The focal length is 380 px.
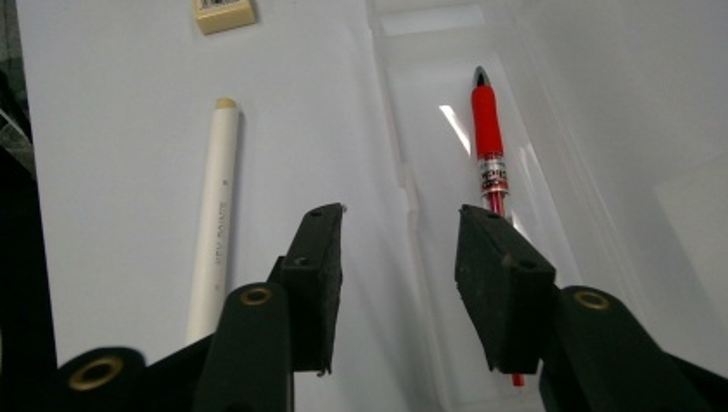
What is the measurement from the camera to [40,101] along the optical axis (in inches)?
8.12

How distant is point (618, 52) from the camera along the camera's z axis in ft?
0.666

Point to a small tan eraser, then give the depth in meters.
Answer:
(225, 14), 0.214 meters

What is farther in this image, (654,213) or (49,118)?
(49,118)

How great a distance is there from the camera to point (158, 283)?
0.534ft

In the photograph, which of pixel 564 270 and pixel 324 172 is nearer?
pixel 564 270

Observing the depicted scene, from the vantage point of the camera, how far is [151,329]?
15.5cm

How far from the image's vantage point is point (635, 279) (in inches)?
6.10

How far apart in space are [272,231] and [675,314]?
6.68 inches

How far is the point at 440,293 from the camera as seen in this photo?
0.156 meters

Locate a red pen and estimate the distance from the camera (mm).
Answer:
(488, 135), 173 mm

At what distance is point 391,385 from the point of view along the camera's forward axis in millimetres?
143

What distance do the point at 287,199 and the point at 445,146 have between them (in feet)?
0.263

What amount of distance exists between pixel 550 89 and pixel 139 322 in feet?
0.736

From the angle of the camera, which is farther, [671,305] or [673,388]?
[671,305]

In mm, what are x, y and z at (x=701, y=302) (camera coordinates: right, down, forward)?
(135, 39, 150)

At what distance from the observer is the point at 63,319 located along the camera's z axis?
15.8cm

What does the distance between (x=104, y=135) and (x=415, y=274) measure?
0.175 m

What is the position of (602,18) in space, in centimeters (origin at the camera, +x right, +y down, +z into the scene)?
(13.7, -10.7, 21.4)

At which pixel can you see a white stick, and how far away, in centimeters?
(213, 213), 16.3 centimeters
